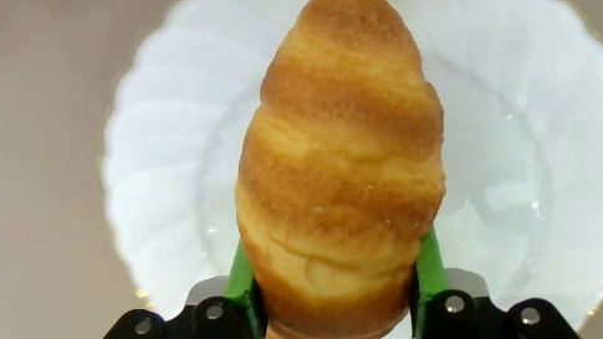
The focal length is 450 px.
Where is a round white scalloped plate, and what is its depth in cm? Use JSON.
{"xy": [552, 165], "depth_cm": 13.5}
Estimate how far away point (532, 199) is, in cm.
14.2
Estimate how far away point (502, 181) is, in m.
0.14
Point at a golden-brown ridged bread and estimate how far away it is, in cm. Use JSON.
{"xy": [341, 165], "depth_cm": 10.4}
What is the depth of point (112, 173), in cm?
15.0
